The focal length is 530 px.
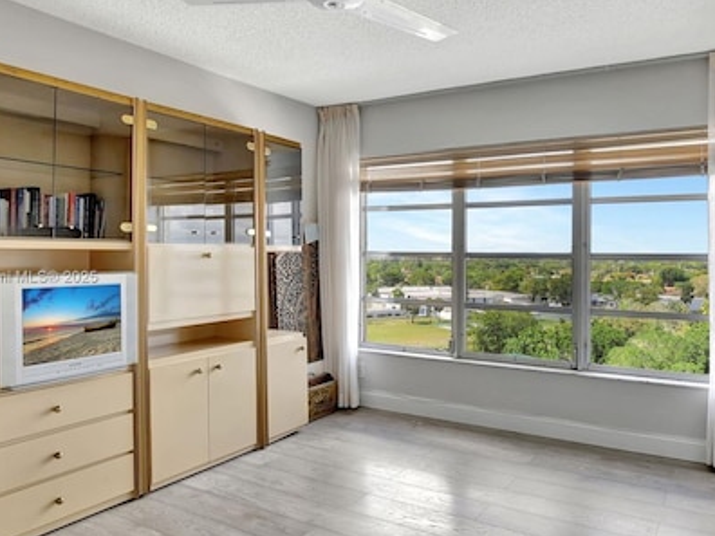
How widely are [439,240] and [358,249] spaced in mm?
731

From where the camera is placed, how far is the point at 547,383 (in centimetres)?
384

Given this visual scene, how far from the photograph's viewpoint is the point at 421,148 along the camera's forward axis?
4.41 m

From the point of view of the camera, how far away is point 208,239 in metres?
3.71

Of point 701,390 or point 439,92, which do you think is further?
point 439,92

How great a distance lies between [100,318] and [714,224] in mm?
3657

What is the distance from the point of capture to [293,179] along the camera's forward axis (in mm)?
4444

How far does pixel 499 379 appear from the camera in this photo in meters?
4.08

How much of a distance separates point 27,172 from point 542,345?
3.41m

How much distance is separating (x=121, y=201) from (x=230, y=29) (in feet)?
3.83

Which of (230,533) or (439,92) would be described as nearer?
(230,533)

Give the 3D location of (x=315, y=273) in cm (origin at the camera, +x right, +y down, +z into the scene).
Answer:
(-35, 5, 488)

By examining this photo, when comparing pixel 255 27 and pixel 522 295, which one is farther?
pixel 522 295

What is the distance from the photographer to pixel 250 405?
389cm

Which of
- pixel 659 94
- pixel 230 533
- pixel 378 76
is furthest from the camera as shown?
pixel 378 76

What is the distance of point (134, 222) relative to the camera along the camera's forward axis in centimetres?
330

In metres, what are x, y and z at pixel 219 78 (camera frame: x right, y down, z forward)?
(-0.98, -1.39, 4.14)

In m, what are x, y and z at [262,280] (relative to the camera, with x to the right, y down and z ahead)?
(-0.66, 0.10, 4.02)

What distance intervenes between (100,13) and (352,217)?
88.1 inches

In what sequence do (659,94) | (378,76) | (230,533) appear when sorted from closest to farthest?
(230,533) → (659,94) → (378,76)

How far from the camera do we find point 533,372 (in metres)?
3.91

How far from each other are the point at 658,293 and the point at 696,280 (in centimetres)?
26

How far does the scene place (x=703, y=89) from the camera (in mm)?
3158
